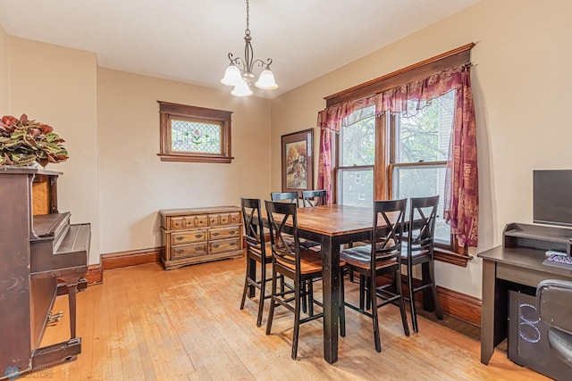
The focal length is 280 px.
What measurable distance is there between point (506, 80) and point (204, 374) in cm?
305

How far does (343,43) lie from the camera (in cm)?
304

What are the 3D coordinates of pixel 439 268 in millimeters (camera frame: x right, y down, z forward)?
(1449, 735, 2654)

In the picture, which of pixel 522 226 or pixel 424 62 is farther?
pixel 424 62

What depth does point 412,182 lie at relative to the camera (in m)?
2.94

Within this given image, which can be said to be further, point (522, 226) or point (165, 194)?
point (165, 194)

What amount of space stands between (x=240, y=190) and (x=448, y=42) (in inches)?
138

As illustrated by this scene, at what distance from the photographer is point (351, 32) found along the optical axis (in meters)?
2.82

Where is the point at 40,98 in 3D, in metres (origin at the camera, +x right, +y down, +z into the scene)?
(-2.67, -1.00, 3.05)

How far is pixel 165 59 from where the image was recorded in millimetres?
3453

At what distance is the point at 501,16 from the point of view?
2.21m

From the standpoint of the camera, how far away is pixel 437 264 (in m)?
2.67

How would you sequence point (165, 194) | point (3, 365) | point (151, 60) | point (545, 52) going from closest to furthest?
1. point (3, 365)
2. point (545, 52)
3. point (151, 60)
4. point (165, 194)

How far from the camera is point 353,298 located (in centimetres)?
286

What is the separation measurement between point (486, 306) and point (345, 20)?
8.51 feet

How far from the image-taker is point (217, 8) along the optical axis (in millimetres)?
2426

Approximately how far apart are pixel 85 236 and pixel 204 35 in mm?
2190

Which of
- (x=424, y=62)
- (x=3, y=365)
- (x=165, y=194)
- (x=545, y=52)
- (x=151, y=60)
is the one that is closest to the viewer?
(x=3, y=365)

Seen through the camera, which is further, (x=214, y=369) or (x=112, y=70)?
(x=112, y=70)

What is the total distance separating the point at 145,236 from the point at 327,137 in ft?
9.69

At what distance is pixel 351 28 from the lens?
2756 millimetres

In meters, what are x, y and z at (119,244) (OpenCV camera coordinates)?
(-2.31, 0.76, 3.90)

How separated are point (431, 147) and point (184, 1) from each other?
2.57 m
